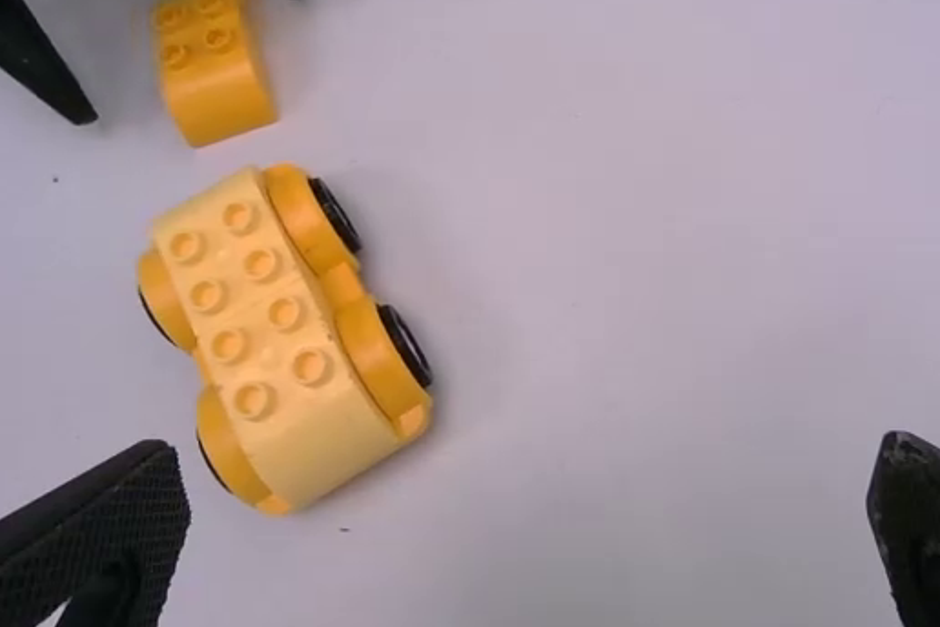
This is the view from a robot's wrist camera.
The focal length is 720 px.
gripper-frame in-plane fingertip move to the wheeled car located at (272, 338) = 6.4 cm to the left / 3.5 cm down
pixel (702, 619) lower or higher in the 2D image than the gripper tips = lower
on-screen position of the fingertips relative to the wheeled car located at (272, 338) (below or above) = below
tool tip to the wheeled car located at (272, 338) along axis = 8.0 cm
